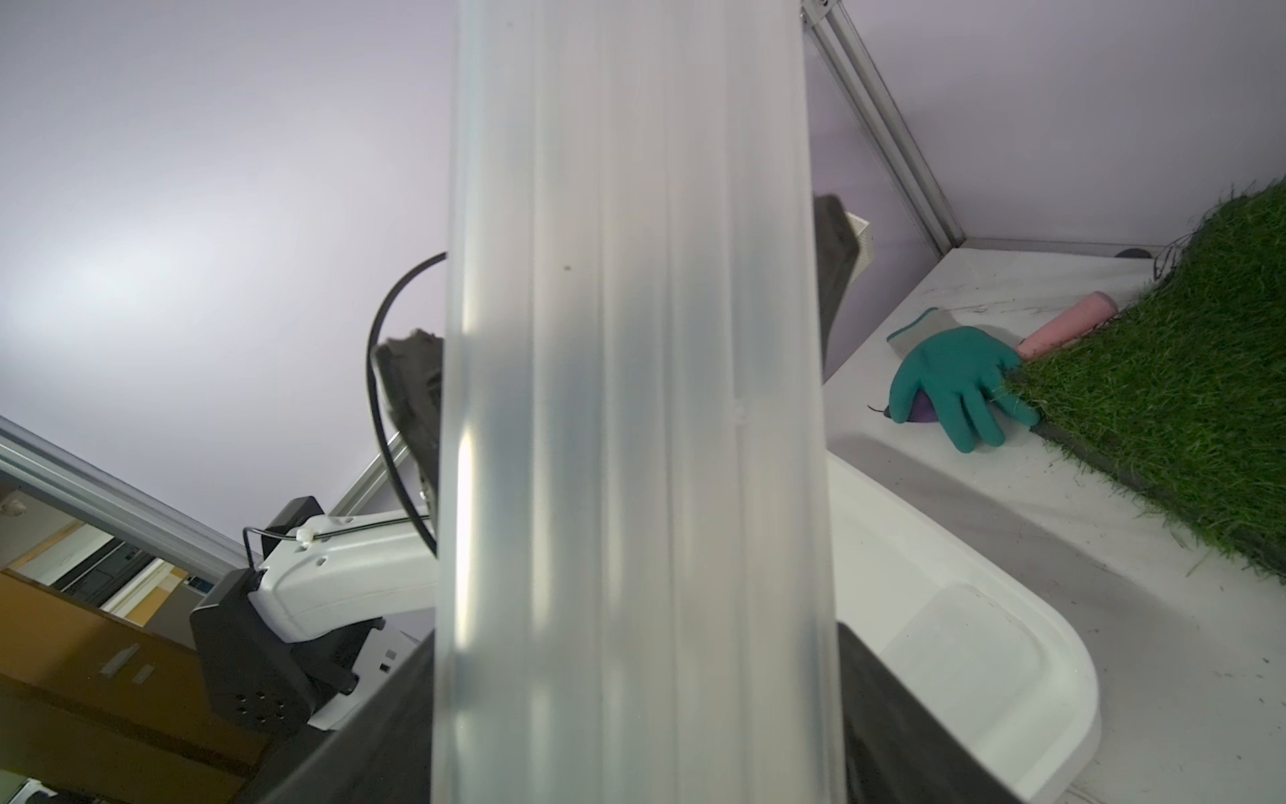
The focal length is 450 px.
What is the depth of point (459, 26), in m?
0.092
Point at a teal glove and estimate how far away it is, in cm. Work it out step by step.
Location: (962, 361)
Edge pixels: (903, 360), (1038, 421)
Size in pixels = √((1038 - 903)² + (421 - 360)²) = 148 px
Actual size ≈ 15.1 cm
Depth = focal length · actual size / size in pixels = 450 · 15.1 / 148 = 45.9 cm
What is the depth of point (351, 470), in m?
0.644
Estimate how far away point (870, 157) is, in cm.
63.6
